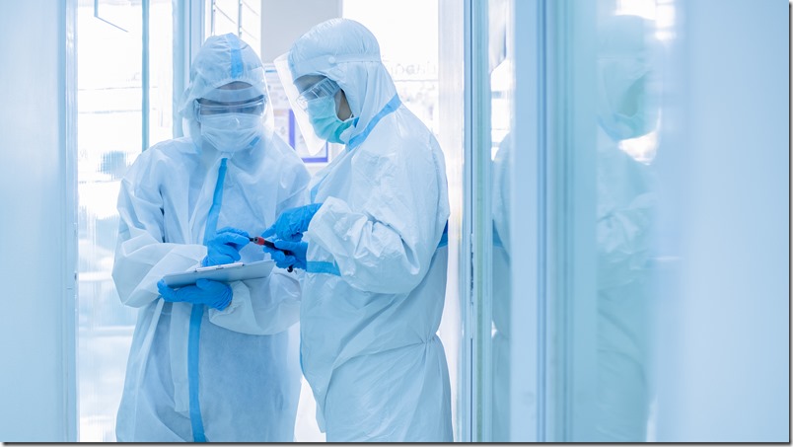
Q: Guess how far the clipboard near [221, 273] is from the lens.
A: ~2.11 m.
